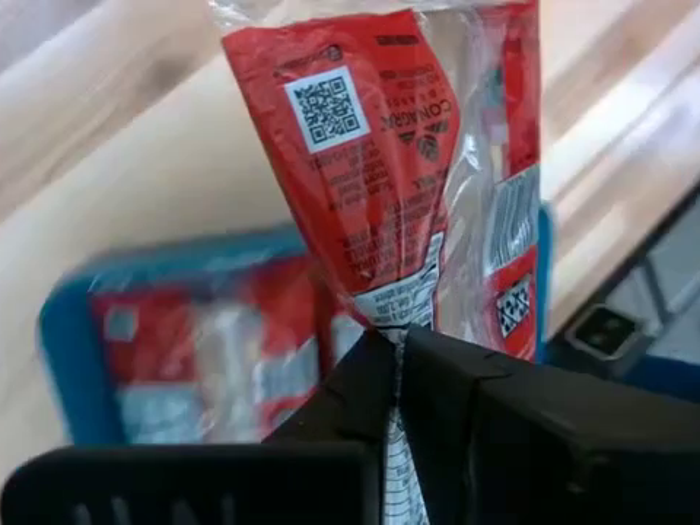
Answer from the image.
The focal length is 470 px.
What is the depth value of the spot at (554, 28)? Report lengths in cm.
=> 32.3 cm.
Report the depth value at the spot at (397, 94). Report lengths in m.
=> 0.101 m.
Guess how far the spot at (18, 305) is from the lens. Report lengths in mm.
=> 217 mm.
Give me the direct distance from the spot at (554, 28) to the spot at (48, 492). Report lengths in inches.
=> 14.7 in.
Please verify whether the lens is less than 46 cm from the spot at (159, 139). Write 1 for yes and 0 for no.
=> 1
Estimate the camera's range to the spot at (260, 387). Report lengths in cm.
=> 24.4 cm.
